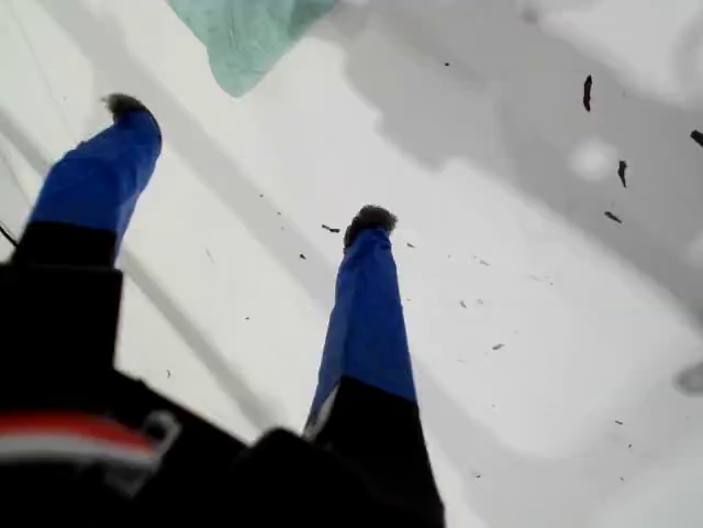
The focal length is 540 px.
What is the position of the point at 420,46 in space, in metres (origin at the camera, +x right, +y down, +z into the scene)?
(0.024, -0.073, 0.181)

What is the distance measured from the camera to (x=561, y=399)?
0.228 metres

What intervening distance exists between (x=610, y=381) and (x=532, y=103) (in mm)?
113

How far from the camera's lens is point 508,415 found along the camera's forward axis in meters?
0.250

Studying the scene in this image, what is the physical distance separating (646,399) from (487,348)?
0.203 feet

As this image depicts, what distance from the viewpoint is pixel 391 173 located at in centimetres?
21.3

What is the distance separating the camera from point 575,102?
0.542ft

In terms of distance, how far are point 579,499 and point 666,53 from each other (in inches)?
7.86

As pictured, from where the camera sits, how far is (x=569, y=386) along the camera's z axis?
0.730 feet

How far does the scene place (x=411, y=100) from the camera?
7.57 inches

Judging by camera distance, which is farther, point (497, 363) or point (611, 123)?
point (497, 363)

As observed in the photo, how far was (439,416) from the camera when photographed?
0.905 feet

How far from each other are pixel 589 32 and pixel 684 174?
50mm

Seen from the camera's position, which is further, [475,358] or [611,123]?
[475,358]

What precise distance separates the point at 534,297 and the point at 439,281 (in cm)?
3.9

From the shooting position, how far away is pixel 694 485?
0.709 feet

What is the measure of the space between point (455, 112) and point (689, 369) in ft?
0.400

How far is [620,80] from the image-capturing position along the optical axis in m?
0.156

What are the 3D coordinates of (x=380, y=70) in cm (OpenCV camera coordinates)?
(1.2, -6.9, 19.3)

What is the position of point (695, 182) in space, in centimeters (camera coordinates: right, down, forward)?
(10.2, -2.4, 16.0)
